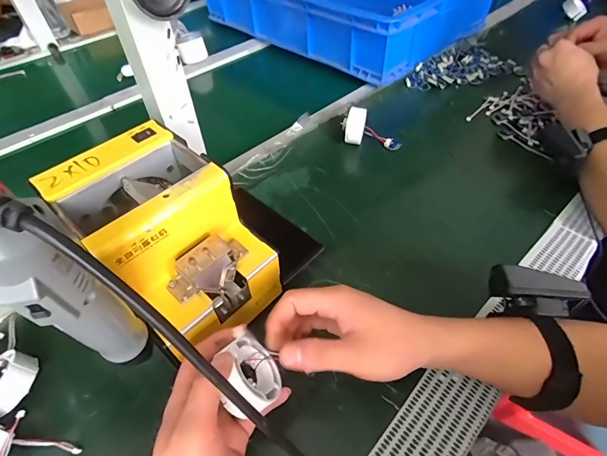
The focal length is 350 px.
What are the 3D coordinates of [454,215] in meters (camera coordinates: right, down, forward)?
(0.195, -0.016, 0.447)

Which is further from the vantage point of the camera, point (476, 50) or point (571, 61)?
point (476, 50)

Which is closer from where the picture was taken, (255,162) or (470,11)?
(255,162)

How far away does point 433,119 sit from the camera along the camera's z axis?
2.010ft

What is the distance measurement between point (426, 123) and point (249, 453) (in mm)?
548

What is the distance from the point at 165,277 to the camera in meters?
0.307

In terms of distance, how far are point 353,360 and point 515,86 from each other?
2.200ft

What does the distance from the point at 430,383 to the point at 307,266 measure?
176 mm

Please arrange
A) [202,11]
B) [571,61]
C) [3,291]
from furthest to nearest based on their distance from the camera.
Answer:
[202,11], [571,61], [3,291]

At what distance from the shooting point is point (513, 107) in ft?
2.022

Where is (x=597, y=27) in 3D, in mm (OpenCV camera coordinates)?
(487, -332, 576)

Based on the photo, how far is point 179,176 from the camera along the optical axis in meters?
0.367

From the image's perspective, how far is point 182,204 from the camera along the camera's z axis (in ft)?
0.921

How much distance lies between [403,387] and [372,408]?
3.3cm

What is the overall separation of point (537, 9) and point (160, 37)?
1.006 metres

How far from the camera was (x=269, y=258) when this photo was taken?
0.327 metres

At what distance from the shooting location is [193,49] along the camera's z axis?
29.73 inches

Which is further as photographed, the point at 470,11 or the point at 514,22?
the point at 514,22

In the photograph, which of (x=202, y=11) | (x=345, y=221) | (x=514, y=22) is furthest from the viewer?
(x=202, y=11)

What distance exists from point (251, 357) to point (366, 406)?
0.386 feet

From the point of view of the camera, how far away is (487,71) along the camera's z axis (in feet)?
2.289

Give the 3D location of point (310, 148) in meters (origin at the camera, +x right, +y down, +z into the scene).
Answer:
(0.011, -0.126, 0.549)

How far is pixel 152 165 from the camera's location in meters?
0.341
